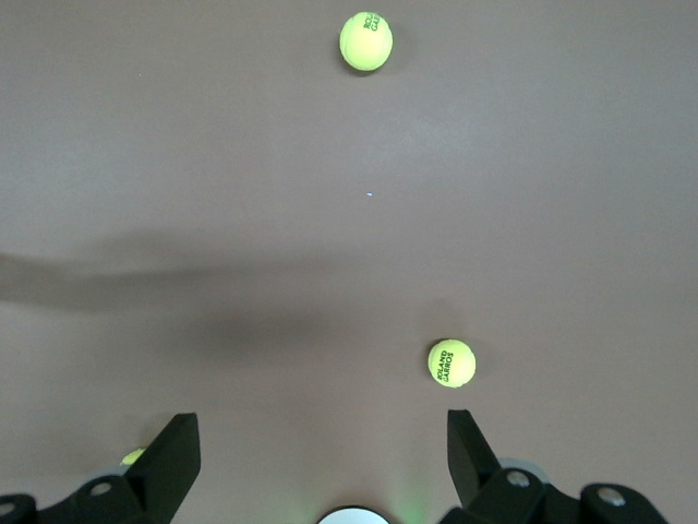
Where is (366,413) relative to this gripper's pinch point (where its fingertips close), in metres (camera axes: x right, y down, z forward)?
(0.036, 0.181, 0.516)

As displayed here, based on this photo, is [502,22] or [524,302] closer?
[502,22]

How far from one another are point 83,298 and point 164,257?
0.148m

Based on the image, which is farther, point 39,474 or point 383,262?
point 39,474

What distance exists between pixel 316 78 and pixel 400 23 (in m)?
0.136

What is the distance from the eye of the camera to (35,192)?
24.52 inches

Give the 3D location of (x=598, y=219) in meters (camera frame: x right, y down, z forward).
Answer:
(0.364, -0.065, 0.618)

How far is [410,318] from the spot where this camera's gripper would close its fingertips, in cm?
49.7

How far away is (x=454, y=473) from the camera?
0.469 ft

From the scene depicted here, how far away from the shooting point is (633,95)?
1.922 ft

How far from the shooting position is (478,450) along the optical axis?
0.394ft

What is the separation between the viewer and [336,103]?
1.950 feet

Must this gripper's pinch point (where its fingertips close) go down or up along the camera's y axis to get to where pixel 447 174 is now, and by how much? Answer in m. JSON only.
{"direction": "up", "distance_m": 0.189}

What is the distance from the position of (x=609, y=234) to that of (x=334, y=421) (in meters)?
0.512

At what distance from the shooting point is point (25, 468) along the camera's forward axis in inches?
27.81

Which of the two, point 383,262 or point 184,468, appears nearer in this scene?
point 184,468

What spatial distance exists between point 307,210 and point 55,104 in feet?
1.281

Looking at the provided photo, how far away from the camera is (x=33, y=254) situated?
640 mm

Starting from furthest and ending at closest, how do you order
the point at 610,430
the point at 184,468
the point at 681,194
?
the point at 610,430, the point at 681,194, the point at 184,468

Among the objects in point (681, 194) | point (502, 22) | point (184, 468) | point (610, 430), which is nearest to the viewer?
point (184, 468)

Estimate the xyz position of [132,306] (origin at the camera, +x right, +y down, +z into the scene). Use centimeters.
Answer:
(-34.1, 6.6, 65.3)

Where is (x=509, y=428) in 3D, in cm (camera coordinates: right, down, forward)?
(25.7, 26.7, 68.1)

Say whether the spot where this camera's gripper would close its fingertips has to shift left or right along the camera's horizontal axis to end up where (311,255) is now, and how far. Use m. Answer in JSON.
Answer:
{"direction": "left", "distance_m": 0.049}

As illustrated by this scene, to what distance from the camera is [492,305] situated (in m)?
0.644

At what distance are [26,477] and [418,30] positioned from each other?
94.5 centimetres

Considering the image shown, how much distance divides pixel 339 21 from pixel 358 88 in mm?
92

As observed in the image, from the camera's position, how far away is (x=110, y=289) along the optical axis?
2.128ft
